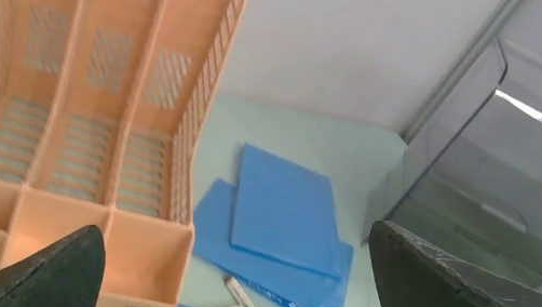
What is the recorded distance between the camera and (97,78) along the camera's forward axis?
0.62m

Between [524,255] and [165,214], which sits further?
[524,255]

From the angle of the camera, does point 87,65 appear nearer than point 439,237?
Yes

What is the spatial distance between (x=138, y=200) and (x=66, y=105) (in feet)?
0.60

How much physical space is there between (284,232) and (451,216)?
0.789 ft

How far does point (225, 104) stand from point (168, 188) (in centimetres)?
30.3

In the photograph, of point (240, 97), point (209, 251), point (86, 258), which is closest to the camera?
point (86, 258)

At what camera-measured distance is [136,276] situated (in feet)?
1.60

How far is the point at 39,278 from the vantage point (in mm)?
97

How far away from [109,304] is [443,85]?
920mm

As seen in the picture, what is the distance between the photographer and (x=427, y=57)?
103.6 cm

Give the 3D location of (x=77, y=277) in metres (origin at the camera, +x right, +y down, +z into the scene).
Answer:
(-0.052, 0.033, 0.119)

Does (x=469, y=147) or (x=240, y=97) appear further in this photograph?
(x=240, y=97)

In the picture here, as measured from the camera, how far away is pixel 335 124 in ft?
3.36

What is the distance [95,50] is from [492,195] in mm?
572

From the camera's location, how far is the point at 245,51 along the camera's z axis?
0.85m

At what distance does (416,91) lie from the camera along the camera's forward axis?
3.604 ft

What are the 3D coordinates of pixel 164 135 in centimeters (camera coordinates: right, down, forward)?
(-16.0, -2.6, 68.6)

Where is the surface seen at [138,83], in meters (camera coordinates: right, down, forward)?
(-0.157, -0.082, 0.542)

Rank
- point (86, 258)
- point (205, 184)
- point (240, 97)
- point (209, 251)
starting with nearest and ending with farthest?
point (86, 258) < point (209, 251) < point (205, 184) < point (240, 97)

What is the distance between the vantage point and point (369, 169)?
94.0 centimetres

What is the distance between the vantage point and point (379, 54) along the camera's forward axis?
0.98 meters

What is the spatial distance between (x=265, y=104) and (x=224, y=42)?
40.7 centimetres
